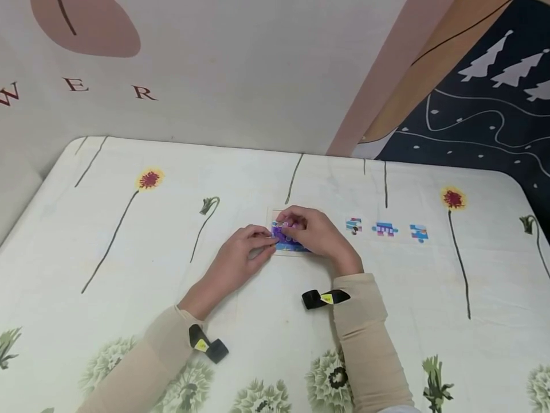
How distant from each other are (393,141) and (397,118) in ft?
0.228

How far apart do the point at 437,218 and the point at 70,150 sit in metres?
0.786

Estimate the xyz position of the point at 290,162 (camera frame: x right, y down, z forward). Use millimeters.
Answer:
(34, -106, 596)

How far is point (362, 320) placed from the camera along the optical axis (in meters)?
0.372

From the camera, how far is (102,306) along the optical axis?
1.385ft

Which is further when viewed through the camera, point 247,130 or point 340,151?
point 340,151

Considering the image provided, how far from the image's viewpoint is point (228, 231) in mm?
504

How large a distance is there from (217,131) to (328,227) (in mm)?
313

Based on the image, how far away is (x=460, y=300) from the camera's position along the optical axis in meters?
0.466

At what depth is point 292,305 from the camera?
0.446 metres

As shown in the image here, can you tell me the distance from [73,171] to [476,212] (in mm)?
823

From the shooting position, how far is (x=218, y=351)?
38.0cm

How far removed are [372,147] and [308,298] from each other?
1.211ft

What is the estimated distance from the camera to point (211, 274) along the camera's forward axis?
410mm

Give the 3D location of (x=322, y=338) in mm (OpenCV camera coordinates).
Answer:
(74, 227, 422)

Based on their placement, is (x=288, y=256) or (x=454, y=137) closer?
(x=288, y=256)

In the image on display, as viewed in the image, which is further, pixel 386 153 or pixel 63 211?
pixel 386 153

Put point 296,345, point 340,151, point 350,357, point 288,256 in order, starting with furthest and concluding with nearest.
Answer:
1. point 340,151
2. point 288,256
3. point 296,345
4. point 350,357

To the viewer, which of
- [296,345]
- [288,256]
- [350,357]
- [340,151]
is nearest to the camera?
[350,357]

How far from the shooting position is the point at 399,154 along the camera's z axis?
1.954 ft

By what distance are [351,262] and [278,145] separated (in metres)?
0.316

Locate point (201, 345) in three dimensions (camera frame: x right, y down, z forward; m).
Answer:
(-0.100, 0.208, 0.361)

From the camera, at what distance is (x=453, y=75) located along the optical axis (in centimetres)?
41.8
